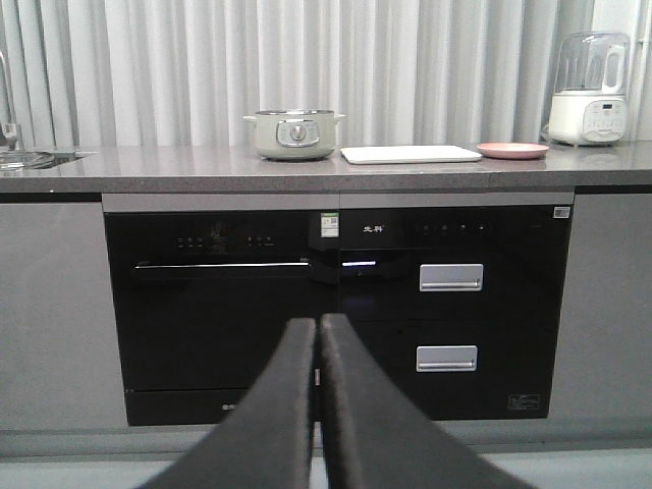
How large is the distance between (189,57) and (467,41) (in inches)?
38.45

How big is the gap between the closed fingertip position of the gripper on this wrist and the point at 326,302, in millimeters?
1234

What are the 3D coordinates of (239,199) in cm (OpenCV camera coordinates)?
(-18.6, -6.0, 126.0)

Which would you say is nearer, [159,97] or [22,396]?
[22,396]

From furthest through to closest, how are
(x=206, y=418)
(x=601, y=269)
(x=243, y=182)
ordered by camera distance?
(x=206, y=418)
(x=601, y=269)
(x=243, y=182)

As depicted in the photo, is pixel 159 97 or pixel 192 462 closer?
pixel 192 462

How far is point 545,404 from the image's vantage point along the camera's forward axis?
1.443 m

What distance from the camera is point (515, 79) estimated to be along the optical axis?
71.38 inches

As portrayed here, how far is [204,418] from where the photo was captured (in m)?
1.427

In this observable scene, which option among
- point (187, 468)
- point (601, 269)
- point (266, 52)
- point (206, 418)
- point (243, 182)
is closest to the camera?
point (187, 468)

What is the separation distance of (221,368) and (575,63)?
1.523 meters

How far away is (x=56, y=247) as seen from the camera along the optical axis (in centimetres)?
126.8

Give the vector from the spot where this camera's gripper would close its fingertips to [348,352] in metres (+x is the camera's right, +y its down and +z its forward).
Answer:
(0.006, -0.005, -0.024)

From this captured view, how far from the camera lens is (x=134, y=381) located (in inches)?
54.33

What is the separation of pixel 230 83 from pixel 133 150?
412 mm

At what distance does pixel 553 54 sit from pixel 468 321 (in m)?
1.068

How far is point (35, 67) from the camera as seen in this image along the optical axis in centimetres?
177.0

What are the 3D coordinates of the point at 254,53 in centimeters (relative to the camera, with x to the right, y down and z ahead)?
(-21.4, -60.4, 180.1)

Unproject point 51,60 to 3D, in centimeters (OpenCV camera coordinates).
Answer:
(-91.0, -56.4, 176.5)

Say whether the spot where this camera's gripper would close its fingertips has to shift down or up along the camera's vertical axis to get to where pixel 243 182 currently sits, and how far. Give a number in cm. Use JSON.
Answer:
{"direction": "up", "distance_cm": 13.0}

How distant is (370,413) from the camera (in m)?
0.077

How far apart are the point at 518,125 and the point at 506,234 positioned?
30.05 inches

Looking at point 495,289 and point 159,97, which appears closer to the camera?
point 495,289

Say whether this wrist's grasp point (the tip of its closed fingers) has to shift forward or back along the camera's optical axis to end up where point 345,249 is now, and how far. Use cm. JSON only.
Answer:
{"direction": "forward", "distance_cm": 118.4}

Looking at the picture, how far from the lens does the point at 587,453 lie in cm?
146.4

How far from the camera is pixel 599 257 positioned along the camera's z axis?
1.318 m

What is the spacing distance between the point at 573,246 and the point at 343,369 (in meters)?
1.385
